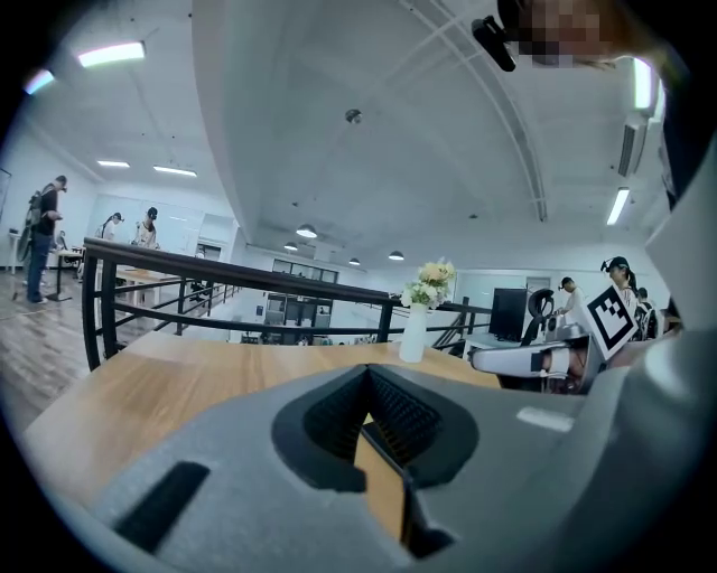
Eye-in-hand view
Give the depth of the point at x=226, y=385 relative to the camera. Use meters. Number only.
0.27
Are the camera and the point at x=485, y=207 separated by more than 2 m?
Yes
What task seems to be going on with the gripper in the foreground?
Gripping a thin, flat object
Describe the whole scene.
A grey gripper with dark jaws is in the foreground over a wooden table, with a vase of pale flowers near the table's far edge and another device with a black-and-white square marker to the right. Beyond a railing is a large, bright room with white walls, hanging lamps and a monitor. Several people are standing around the room, some of them at tables.
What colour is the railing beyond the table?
The railing is black.
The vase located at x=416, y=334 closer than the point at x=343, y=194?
Yes
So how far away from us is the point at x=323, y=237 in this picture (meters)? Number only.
6.09
